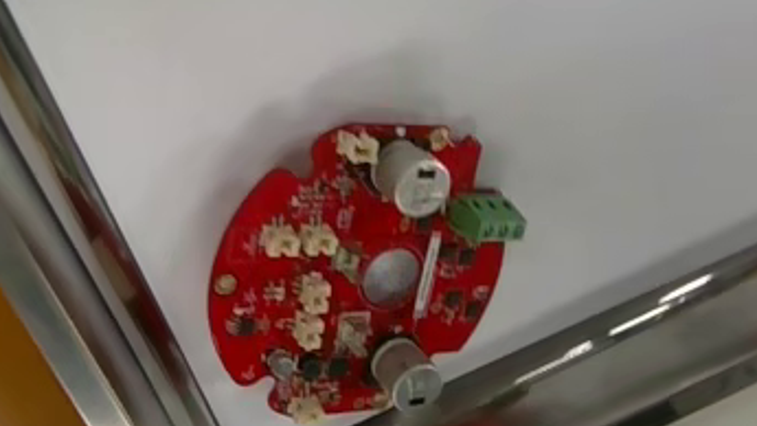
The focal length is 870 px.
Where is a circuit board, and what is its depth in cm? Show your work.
Pixel: (310, 288)
Edges: (226, 370), (475, 172)
Size in pixels = sqrt((475 - 226)^2 + (370 - 172)^2) = 318 px
Physical size: about 8.9 cm
Depth = focal length * physical size / size in pixels = 870 * 8.9 / 318 = 24.3 cm
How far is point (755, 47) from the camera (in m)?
0.252
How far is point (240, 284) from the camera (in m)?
0.230
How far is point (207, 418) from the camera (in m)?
0.258
